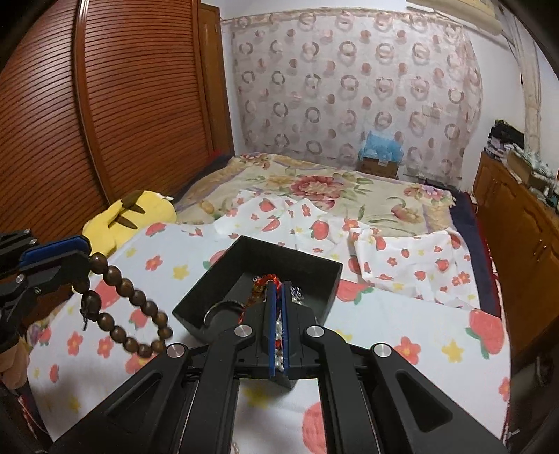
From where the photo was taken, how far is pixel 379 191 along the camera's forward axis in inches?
40.06

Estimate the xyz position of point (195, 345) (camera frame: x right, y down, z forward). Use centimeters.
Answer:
(-9.4, 12.5, 20.9)

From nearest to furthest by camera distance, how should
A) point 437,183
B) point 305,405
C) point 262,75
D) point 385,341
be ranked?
point 305,405, point 385,341, point 437,183, point 262,75

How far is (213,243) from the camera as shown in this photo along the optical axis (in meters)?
0.345

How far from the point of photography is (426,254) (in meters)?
0.617

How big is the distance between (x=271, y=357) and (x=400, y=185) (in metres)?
1.225

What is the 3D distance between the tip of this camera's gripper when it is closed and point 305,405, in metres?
0.127

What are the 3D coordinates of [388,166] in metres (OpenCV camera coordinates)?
(0.882, -0.557, 1.502)

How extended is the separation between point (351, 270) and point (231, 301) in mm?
448

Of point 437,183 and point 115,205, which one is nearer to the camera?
point 115,205

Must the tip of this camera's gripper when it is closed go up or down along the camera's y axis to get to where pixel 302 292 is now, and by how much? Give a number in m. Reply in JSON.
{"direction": "down", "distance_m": 0.031}

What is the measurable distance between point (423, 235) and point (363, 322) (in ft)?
2.105

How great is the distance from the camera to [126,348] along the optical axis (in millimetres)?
110

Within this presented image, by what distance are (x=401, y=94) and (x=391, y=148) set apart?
50.6cm

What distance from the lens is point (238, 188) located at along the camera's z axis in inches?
40.98

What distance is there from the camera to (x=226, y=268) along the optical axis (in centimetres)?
24.8

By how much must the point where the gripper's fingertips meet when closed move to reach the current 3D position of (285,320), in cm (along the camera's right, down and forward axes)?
(0.2, 0.0, -4.2)

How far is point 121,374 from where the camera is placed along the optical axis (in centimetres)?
16.8

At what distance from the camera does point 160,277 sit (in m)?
0.293

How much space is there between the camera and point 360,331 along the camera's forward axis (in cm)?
20.8

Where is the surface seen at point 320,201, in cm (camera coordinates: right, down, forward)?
(19.4, -15.6, 97.1)

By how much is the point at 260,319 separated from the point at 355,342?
0.528 ft

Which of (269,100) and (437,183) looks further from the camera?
(269,100)

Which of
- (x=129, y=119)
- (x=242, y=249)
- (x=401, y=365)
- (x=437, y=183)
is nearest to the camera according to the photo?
(x=401, y=365)

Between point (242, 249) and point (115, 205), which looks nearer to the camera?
point (242, 249)

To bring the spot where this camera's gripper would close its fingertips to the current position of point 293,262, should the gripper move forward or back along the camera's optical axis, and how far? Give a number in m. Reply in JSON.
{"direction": "forward", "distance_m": 0.111}

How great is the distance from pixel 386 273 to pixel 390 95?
63.62 inches
